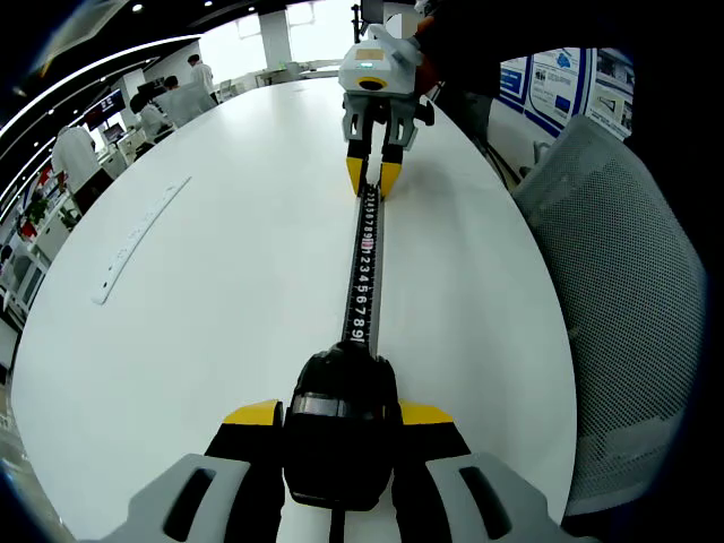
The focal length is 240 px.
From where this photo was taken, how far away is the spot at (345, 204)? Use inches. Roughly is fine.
Approximately 11 inches.
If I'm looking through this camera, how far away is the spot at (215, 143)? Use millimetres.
Around 483 millimetres.
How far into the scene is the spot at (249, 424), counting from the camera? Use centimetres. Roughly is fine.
About 8 centimetres.
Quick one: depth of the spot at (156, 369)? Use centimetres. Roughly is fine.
Close to 16 centimetres.
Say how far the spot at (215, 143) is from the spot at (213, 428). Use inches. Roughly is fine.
Somewhere around 26 inches.
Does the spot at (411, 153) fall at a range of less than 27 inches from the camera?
yes
